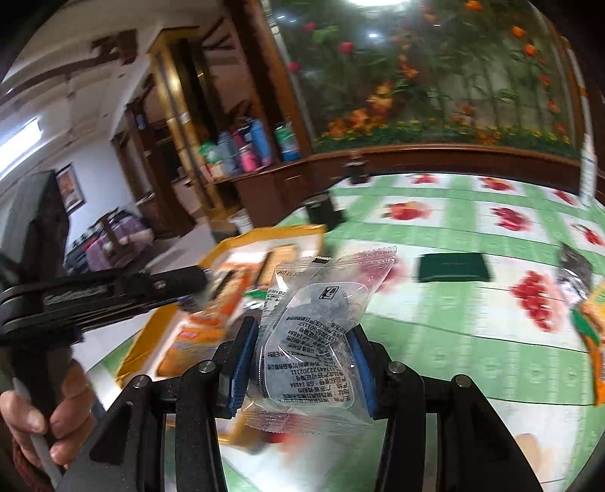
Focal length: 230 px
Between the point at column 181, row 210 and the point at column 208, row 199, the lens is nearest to the point at column 208, row 199.
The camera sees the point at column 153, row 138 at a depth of 2.87 m.
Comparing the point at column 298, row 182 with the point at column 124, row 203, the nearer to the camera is the point at column 298, row 182.
